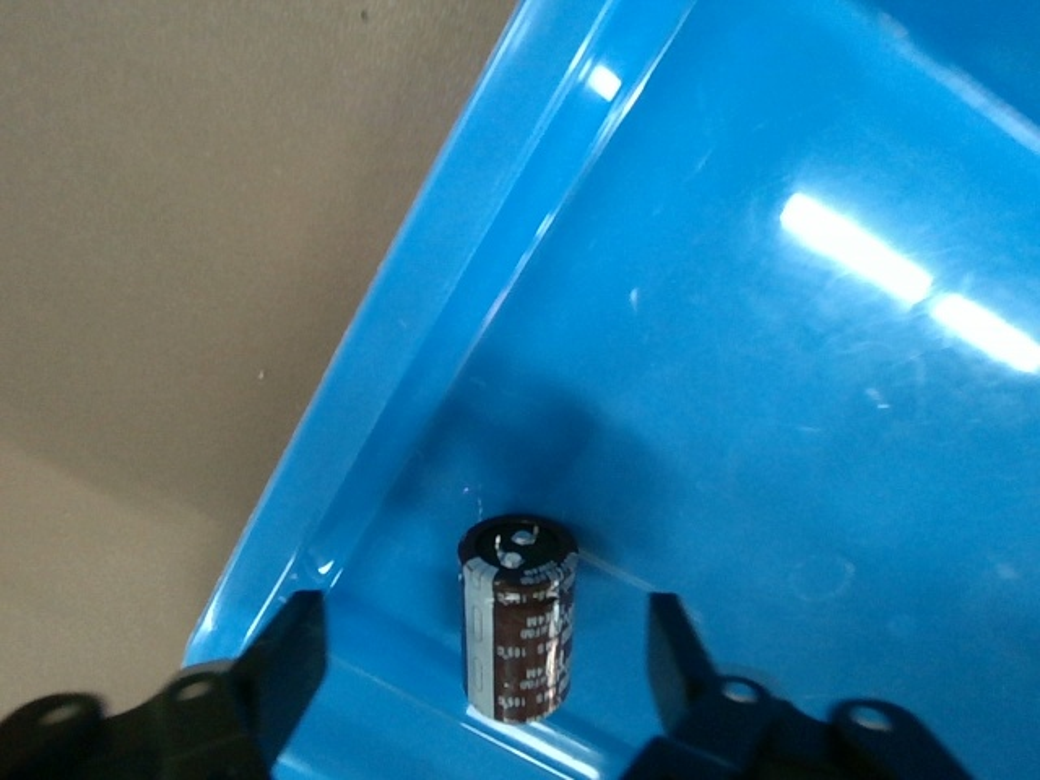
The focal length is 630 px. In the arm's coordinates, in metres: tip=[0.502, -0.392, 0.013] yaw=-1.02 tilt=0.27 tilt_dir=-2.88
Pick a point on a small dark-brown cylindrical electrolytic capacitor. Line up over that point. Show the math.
Small dark-brown cylindrical electrolytic capacitor: pixel (520, 616)
Where the gripper would land: (485, 635)
Offset right in the image ≈ 0.010 m
Offset up in the image ≈ 0.017 m
Image right, in the arm's axes = (cos(yaw), sin(yaw)) = (cos(-1.02), sin(-1.02)) = (0.523, -0.852)
Image up, in the arm's axes = (-sin(yaw), cos(yaw)) = (0.852, 0.523)
Move = offset right × image right + offset up × image up = 0.010 × (0.523, -0.852) + 0.017 × (0.852, 0.523) = (0.020, 0.000) m
Goal = tip + move = (0.502, -0.392) + (0.020, 0.000) = (0.522, -0.392) m
Distance to move = √(0.020² + 0.000²) = 0.02000 m
Already lined up (within 0.02 m)? 0.02000 ≥ 0.02, so no
